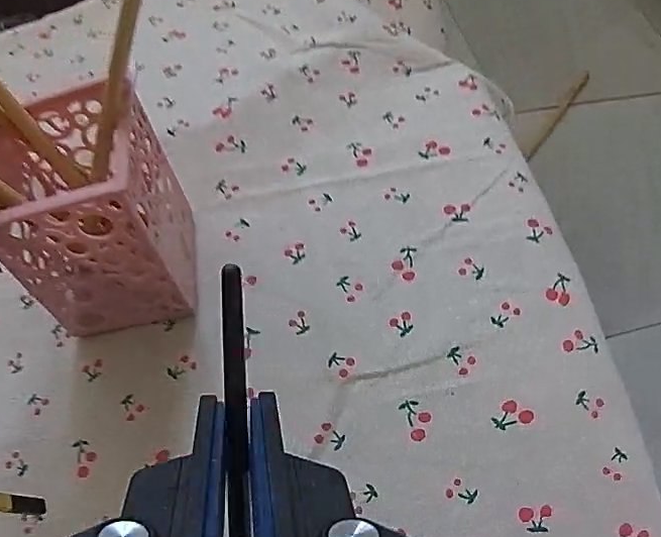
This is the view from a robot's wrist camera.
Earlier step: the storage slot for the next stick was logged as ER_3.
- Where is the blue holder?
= The holder is pink, at the left.
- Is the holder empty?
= No, it has wooden sticks standing in it.
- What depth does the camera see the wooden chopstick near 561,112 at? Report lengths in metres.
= 0.700
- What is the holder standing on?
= Tablecloth
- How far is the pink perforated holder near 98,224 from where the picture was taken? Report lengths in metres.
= 0.235
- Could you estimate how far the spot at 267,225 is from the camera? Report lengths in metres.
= 0.327
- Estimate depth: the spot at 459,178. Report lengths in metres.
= 0.328
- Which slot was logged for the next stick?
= Slot ER_3
